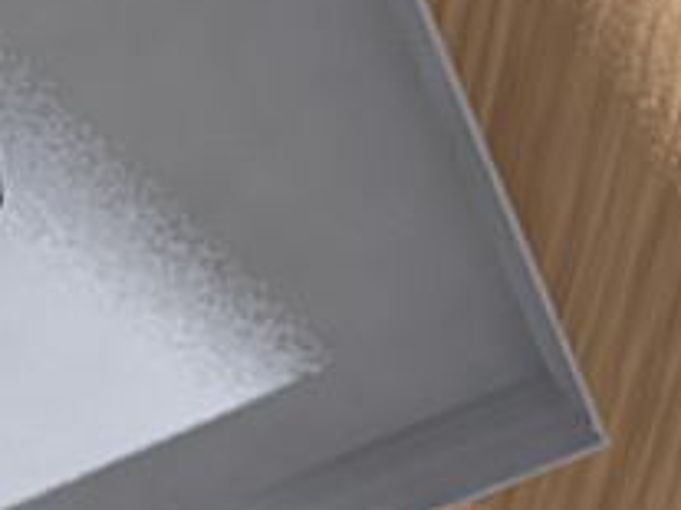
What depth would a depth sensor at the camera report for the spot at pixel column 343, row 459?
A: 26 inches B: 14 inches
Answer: B
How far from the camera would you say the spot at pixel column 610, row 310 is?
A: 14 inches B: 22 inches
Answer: A
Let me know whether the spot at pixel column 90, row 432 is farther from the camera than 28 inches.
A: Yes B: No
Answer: B
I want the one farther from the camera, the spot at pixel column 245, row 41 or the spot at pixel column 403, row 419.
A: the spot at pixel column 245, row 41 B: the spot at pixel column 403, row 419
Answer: B
